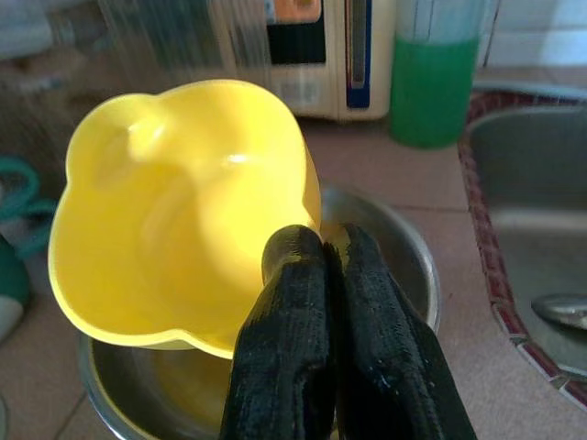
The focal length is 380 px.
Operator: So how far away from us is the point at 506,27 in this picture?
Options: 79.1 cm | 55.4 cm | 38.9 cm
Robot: 38.9 cm
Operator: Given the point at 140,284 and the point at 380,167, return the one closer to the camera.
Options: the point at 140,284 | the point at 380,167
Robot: the point at 140,284
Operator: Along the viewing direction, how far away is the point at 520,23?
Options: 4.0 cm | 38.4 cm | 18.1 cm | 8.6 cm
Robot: 38.4 cm
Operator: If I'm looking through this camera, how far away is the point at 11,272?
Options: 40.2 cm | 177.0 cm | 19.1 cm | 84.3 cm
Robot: 19.1 cm
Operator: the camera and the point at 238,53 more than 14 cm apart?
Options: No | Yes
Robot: Yes
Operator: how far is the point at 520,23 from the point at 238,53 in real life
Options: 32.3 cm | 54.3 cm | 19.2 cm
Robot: 32.3 cm
